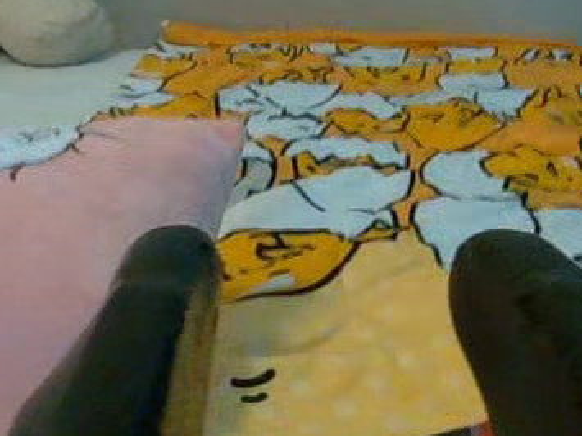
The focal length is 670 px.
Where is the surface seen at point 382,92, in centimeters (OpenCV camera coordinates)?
(13.1, -17.9, 94.7)

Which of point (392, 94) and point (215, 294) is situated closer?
point (215, 294)

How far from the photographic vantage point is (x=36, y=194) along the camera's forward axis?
0.953 ft

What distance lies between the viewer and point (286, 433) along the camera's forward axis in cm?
34.7

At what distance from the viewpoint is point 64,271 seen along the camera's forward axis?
25.9 cm

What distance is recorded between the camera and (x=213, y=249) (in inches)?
4.12

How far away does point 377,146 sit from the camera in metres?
0.756

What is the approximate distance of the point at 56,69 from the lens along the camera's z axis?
1.077 m

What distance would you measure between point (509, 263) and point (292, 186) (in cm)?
56.5

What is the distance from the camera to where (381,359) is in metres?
0.403

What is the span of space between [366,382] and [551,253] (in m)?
0.303

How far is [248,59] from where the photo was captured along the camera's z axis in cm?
109.9

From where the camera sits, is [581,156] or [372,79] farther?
[372,79]

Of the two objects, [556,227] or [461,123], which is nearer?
[556,227]

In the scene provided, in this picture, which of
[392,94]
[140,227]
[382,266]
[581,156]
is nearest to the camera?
[140,227]

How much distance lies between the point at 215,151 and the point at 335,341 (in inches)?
5.70

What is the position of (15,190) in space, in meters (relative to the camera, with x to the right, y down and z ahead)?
(-0.121, -0.012, 0.290)

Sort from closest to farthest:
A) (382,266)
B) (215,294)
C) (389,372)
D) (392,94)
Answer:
(215,294) → (389,372) → (382,266) → (392,94)

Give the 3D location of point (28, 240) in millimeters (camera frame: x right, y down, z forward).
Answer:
(-105, 9, 265)

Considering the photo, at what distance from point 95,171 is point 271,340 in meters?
0.168

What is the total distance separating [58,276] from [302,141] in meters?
0.533

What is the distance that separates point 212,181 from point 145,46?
38.88 inches

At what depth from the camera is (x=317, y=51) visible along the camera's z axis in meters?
1.147
